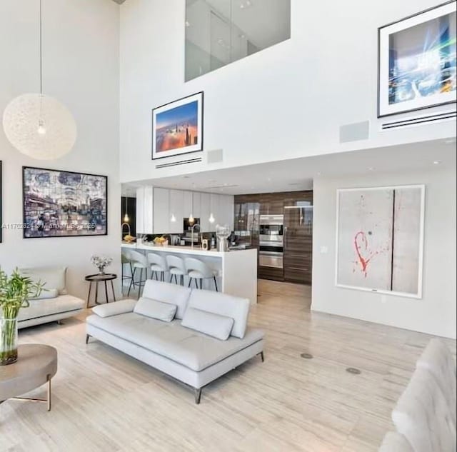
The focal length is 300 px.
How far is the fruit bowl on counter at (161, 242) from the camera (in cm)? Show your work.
Endpoints: (153, 241), (168, 241)
Real size ≈ 35.1 cm
Apparent size = 168 - 153 = 15 px
Depth = focal length · real size / apparent size = 300 · 35.1 / 15 = 702.0 cm
